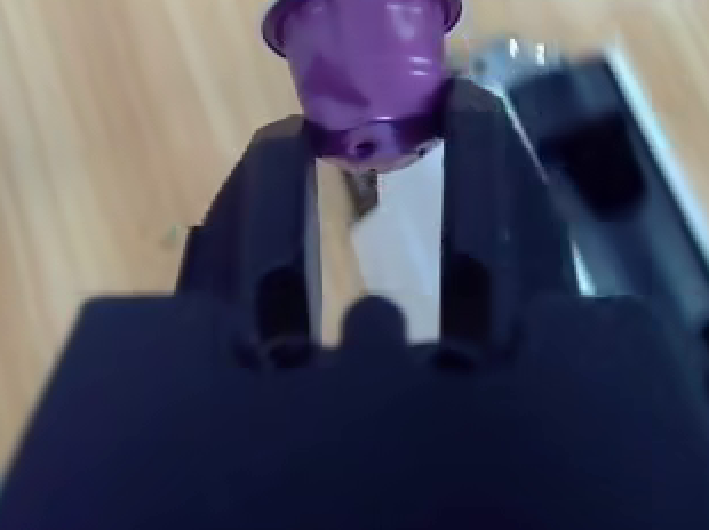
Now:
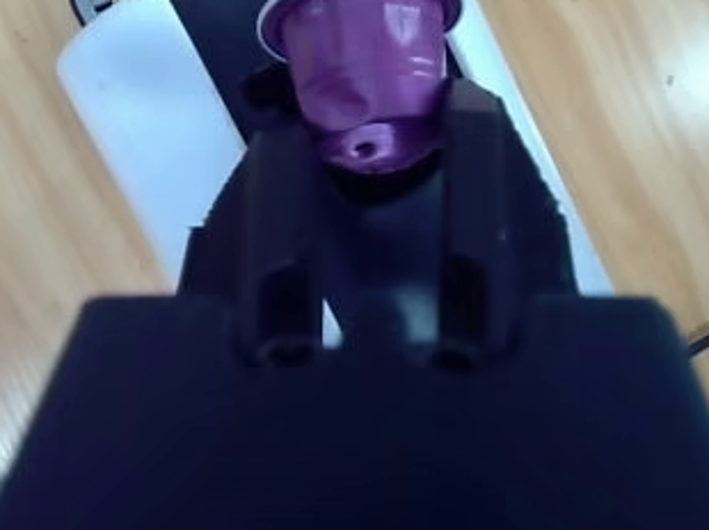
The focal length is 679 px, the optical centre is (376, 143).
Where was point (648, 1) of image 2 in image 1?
out of view
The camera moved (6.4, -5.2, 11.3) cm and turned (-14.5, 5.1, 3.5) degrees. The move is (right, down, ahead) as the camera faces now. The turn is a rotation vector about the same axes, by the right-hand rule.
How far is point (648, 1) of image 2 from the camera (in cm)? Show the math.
Same point in image 1: out of view, so can't triangulate
Estimated depth ≈ 42.2 cm
